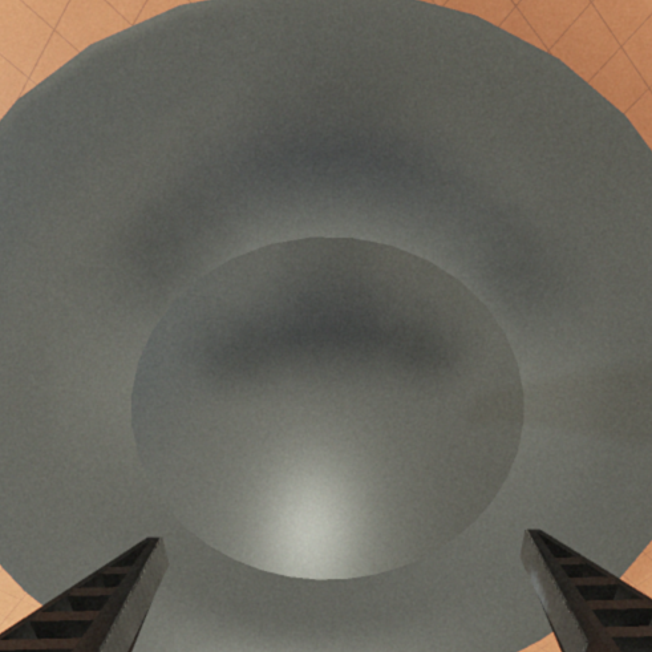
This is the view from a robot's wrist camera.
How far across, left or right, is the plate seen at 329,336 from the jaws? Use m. That's 0.005 metres left.
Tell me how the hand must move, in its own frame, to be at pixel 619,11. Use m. Head 0.077 metres right, 0.132 metres up and 0.062 metres forward.
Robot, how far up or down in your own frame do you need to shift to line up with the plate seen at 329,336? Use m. 0.039 metres up relative to the gripper axis.
